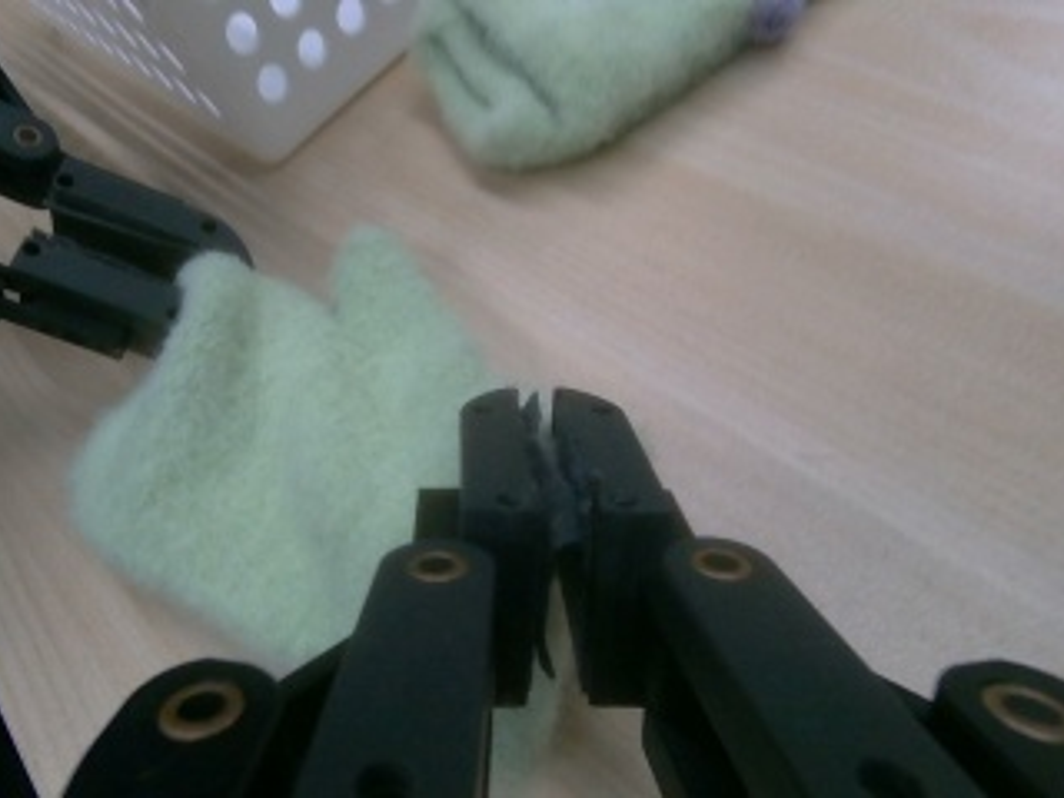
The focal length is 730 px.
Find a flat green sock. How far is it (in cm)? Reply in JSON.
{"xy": [261, 483], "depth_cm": 13.7}
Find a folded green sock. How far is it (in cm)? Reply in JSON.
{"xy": [580, 64], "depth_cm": 16.3}
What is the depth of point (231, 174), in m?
0.222
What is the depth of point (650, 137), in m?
0.175
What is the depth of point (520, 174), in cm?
18.3
